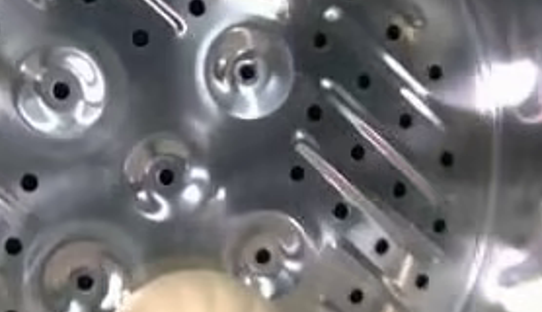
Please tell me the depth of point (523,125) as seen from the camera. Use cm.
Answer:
It's 26.9 cm away.
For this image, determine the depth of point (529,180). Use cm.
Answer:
The camera is 26.7 cm from point (529,180).
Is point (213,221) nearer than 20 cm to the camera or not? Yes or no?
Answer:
No
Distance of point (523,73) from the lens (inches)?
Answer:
Approximately 10.5 in.
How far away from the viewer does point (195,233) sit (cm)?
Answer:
Approximately 25.5 cm.
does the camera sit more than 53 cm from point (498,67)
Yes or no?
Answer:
No
